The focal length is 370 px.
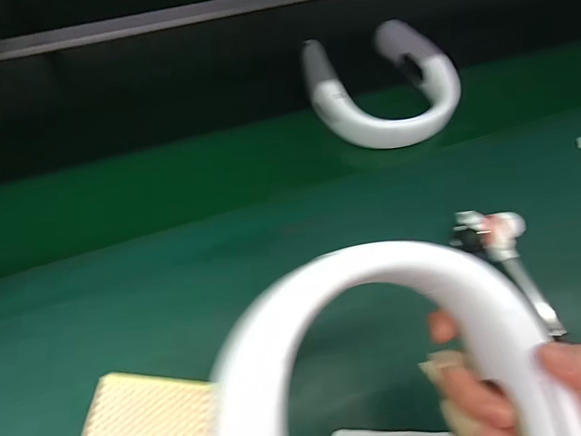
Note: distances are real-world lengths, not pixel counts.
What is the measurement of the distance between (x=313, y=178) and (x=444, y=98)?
0.194 metres

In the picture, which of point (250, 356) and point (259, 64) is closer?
point (250, 356)

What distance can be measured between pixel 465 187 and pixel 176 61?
0.634 meters

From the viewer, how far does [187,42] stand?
0.773 metres

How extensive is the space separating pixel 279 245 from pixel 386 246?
29.7 centimetres

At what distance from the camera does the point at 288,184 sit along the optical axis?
479mm

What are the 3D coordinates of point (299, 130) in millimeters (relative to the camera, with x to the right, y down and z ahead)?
(12, -115, 478)

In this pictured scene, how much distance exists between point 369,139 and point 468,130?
0.182m

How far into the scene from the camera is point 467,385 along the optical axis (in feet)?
0.664

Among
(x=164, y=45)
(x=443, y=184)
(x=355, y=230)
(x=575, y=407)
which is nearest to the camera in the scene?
(x=575, y=407)

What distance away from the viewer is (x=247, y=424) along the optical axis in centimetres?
13.4

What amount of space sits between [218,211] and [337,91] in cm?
21.3

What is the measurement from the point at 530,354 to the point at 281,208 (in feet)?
1.088

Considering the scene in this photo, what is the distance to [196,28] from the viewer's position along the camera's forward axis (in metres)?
0.758

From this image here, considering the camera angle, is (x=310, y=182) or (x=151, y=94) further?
(x=151, y=94)

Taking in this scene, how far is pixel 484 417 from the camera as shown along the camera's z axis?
195 mm

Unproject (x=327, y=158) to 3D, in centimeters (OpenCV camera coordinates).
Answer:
(4.8, -7.6, 46.9)

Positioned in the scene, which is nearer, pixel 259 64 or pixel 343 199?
pixel 343 199

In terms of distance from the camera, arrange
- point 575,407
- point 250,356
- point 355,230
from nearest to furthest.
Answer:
point 250,356
point 575,407
point 355,230

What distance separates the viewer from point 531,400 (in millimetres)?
183

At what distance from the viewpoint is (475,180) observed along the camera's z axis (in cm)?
55.0

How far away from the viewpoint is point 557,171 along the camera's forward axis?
0.494 metres

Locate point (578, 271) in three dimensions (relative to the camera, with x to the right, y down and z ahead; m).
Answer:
(0.828, 0.153, 1.051)
